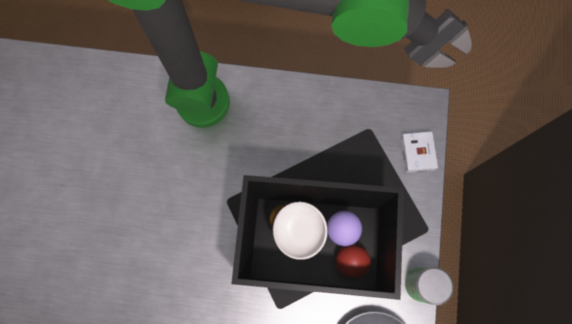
Please determine how far apart the can at [429, 285] and the ball at [344, 228] are. Tell me briefly.
Looks like 22.3 cm.
Which object has the greater depth, the box at [419, 152] or the can at [429, 285]? Tell me briefly.
The box is further.
Tell me if the ball at [344, 228] is farther away than pixel [370, 233]. Return a boolean.
False
Pick the nearer of pixel [46, 13] and the bowl at [300, 230]. Tell me briefly.
Should be the bowl at [300, 230].
I'm checking: pixel [429, 138] further than 50 cm from the camera? Return a boolean.
True
Camera distance of pixel [200, 266]? Tell me briefly.
It's 105.3 cm away.
What depth would a depth sensor at the camera report for pixel [254, 275]? Tell me briefly.
It's roughly 104.1 cm from the lens.
I want to know how far the box at [419, 152] is from the bowl at [300, 230]. Tell me briefly.
I get 34.8 cm.
